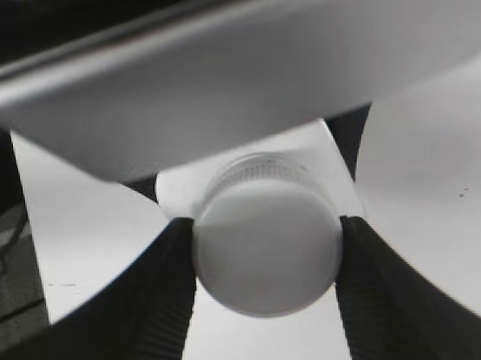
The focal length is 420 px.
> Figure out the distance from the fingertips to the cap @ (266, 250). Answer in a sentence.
The separation between the fingertips and the cap @ (266, 250) measures 0.012 m.
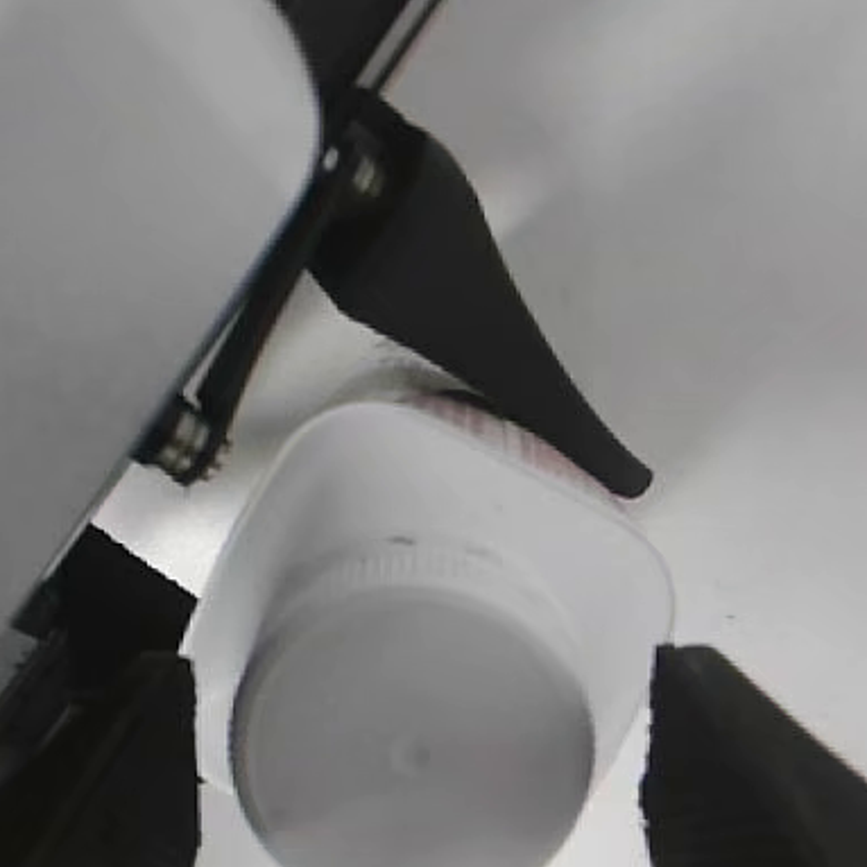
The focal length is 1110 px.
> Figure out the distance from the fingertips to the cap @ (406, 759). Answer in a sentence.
The separation between the fingertips and the cap @ (406, 759) measures 0.004 m.
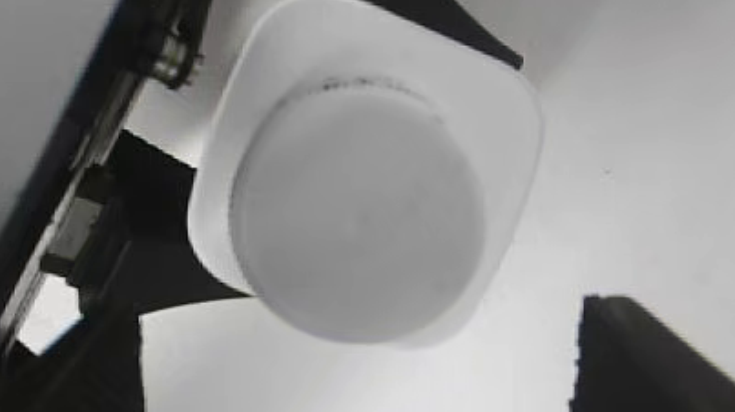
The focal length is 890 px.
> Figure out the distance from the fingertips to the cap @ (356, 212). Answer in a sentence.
The separation between the fingertips and the cap @ (356, 212) measures 0.028 m.
